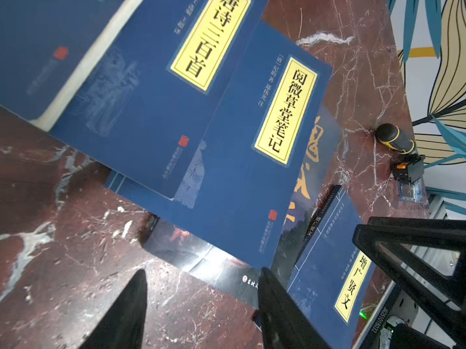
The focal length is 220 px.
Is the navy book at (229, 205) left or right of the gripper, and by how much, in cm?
2.1 cm right.
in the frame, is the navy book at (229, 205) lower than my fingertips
No.
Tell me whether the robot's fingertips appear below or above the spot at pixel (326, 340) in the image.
Above.
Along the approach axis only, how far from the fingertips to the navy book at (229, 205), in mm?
68 mm.
